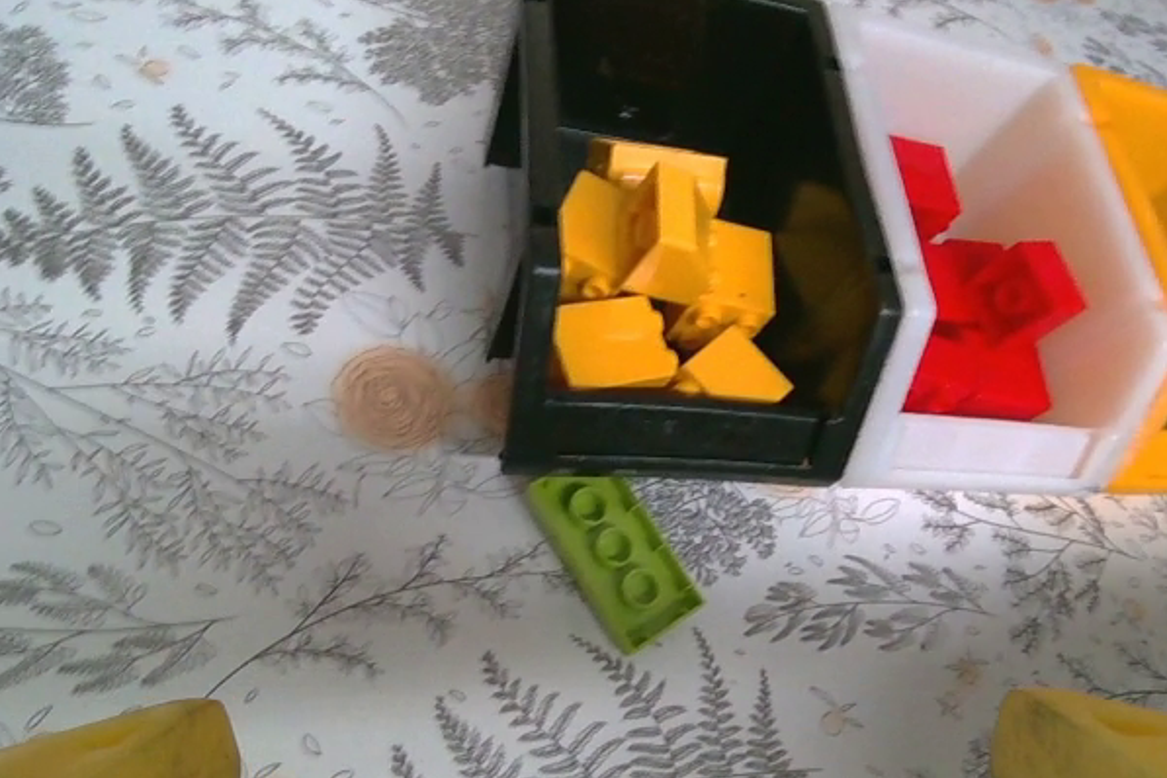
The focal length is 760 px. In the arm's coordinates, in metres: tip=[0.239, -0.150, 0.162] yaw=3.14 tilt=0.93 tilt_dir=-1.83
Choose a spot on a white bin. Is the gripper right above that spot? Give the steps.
White bin: pixel (964, 450)
Going straight down, the gripper lands at: (451, 774)
Offset right in the picture ≈ 0.172 m
Offset up in the picture ≈ 0.107 m
Picture right, in the arm's axes = (cos(yaw), sin(yaw)) = (cos(3.14), sin(3.14)) = (-1.000, 0.002)
Picture up, in the arm's axes = (-sin(yaw), cos(yaw)) = (-0.002, -1.000)
Move = offset right × picture right + offset up × picture up = 0.172 × (-1.000, 0.002) + 0.107 × (-0.002, -1.000) = (-0.172, -0.107) m
Target = tip + move = (0.239, -0.150) + (-0.172, -0.107) = (0.067, -0.257) m
Length of the move = √((-0.172)² + (-0.107)²) = 0.203 m
Lined up (within 0.02 m)? 0.203 ≥ 0.02, so no
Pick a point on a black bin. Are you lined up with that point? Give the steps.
Black bin: pixel (671, 446)
Going straight down, the gripper lands at: (451, 774)
Offset right in the picture ≈ 0.058 m
Offset up in the picture ≈ 0.097 m
Picture right, in the arm's axes = (cos(yaw), sin(yaw)) = (cos(3.14), sin(3.14)) = (-1.000, 0.002)
Picture up, in the arm's axes = (-sin(yaw), cos(yaw)) = (-0.002, -1.000)
Move = offset right × picture right + offset up × picture up = 0.058 × (-1.000, 0.002) + 0.097 × (-0.002, -1.000) = (-0.058, -0.097) m
Target = tip + move = (0.239, -0.150) + (-0.058, -0.097) = (0.181, -0.247) m
Length of the move = √((-0.058)² + (-0.097)²) = 0.113 m
Lined up (within 0.02 m)? 0.113 ≥ 0.02, so no
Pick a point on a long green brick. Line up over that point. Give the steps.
Long green brick: pixel (614, 560)
Going straight down, the gripper lands at: (451, 774)
Offset right in the picture ≈ 0.047 m
Offset up in the picture ≈ 0.066 m
Picture right, in the arm's axes = (cos(yaw), sin(yaw)) = (cos(3.14), sin(3.14)) = (-1.000, 0.002)
Picture up, in the arm's axes = (-sin(yaw), cos(yaw)) = (-0.002, -1.000)
Move = offset right × picture right + offset up × picture up = 0.047 × (-1.000, 0.002) + 0.066 × (-0.002, -1.000) = (-0.047, -0.066) m
Target = tip + move = (0.239, -0.150) + (-0.047, -0.066) = (0.192, -0.216) m
Length of the move = √((-0.047)² + (-0.066)²) = 0.081 m
Lined up before the move (within 0.02 m)? 0.081 ≥ 0.02, so no
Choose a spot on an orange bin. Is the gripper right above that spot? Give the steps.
Orange bin: pixel (1140, 196)
Going straight down, the gripper lands at: (451, 774)
Offset right in the picture ≈ 0.245 m
Offset up in the picture ≈ 0.208 m
Picture right, in the arm's axes = (cos(yaw), sin(yaw)) = (cos(3.14), sin(3.14)) = (-1.000, 0.002)
Picture up, in the arm's axes = (-sin(yaw), cos(yaw)) = (-0.002, -1.000)
Move = offset right × picture right + offset up × picture up = 0.245 × (-1.000, 0.002) + 0.208 × (-0.002, -1.000) = (-0.245, -0.208) m
Target = tip + move = (0.239, -0.150) + (-0.245, -0.208) = (-0.006, -0.358) m
Length of the move = √((-0.245)² + (-0.208)²) = 0.321 m
Lined up (within 0.02 m)? 0.321 ≥ 0.02, so no
